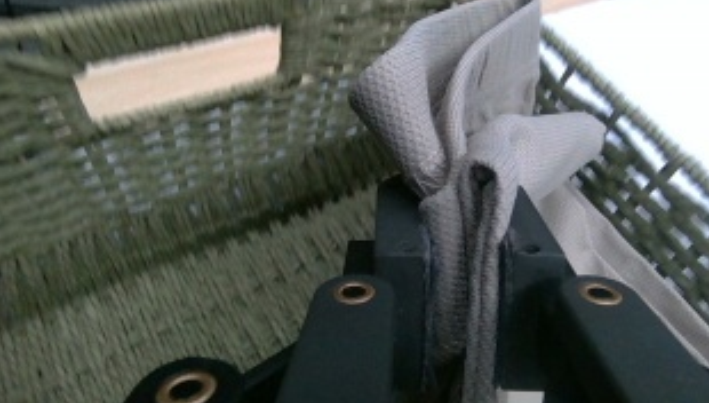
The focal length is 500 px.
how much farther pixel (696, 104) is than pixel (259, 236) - 138 mm
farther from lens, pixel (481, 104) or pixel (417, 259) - pixel (481, 104)
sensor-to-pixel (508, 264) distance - 74 mm
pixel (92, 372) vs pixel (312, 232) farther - pixel (312, 232)
